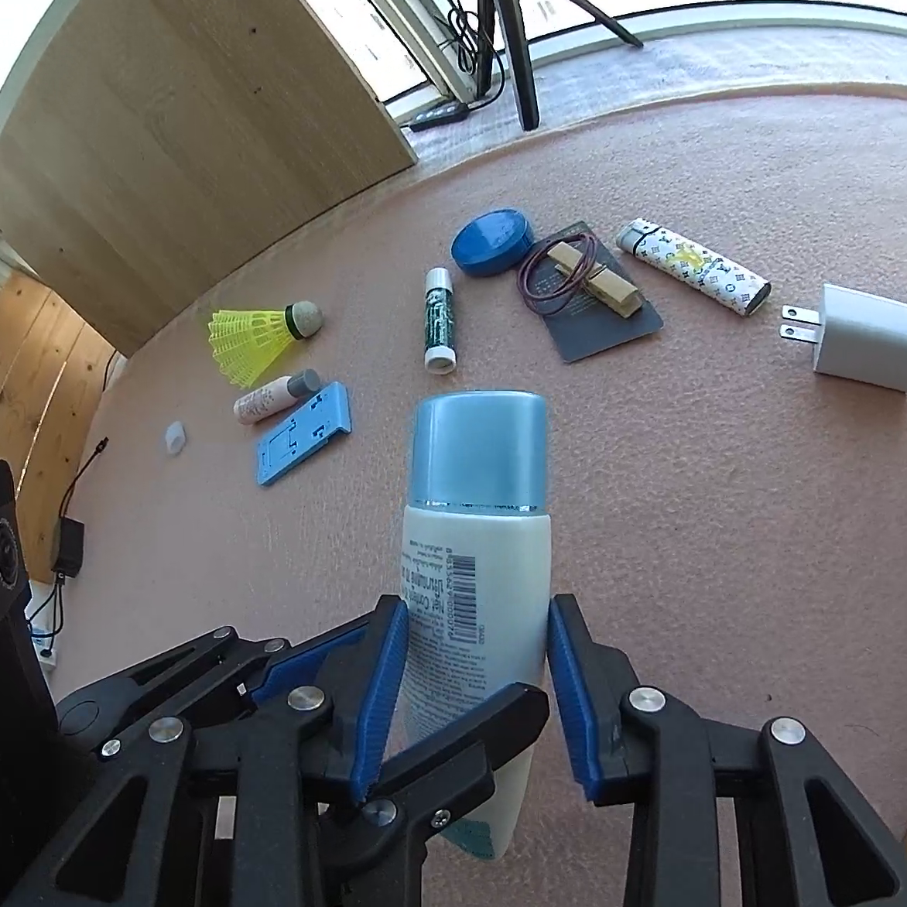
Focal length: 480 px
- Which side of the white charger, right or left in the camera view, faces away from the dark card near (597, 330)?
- Right
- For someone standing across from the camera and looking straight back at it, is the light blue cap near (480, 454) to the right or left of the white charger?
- Right
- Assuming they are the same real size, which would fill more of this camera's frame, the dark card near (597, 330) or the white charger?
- The white charger
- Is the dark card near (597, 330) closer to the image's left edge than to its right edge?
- No
